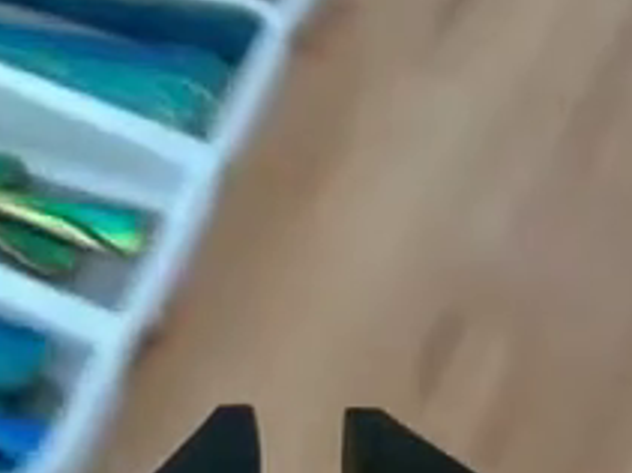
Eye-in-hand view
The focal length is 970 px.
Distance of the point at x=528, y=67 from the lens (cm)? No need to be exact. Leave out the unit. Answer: 31
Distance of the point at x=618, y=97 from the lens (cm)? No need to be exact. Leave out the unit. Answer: 31
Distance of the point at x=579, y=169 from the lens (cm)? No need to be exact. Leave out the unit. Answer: 29
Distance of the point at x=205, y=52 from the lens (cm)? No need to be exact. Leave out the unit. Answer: 30
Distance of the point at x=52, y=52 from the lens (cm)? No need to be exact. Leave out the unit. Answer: 29
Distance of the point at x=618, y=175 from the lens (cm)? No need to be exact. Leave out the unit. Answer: 29
